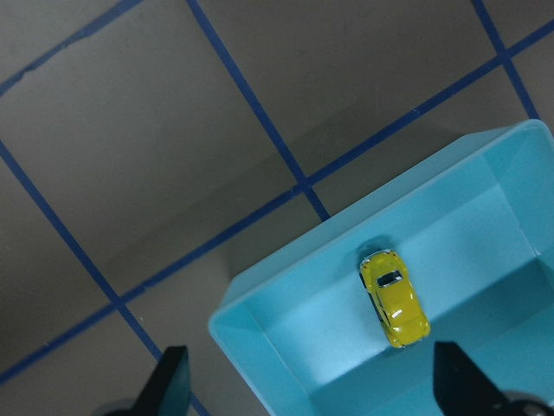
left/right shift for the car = Right: 9.4 cm
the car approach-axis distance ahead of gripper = 24.7 cm
